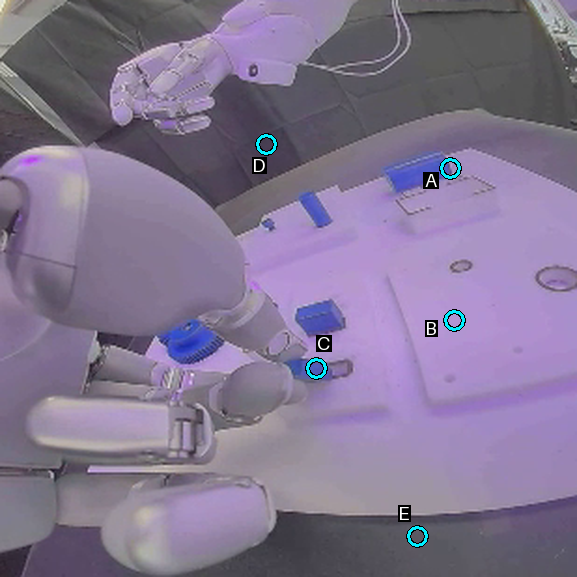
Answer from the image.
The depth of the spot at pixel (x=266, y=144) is 111 centimeters.
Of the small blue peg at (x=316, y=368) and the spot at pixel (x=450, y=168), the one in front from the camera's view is the small blue peg at (x=316, y=368).
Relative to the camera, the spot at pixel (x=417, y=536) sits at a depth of 7 centimeters.
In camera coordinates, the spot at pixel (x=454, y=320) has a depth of 13 centimeters.
